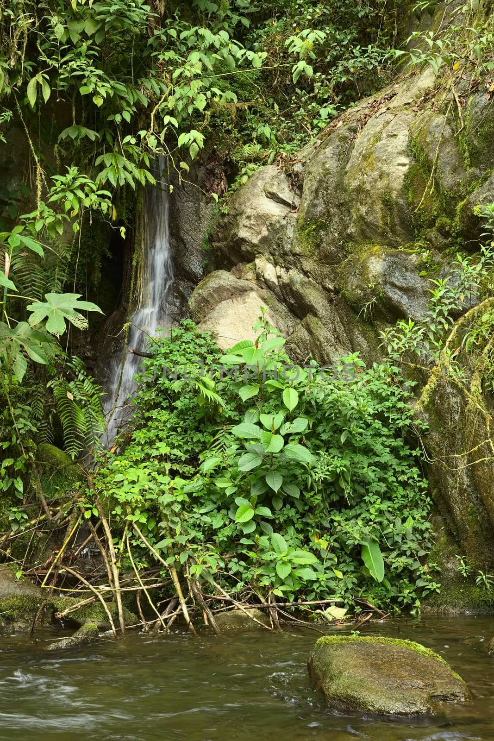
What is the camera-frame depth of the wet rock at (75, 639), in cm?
448.0
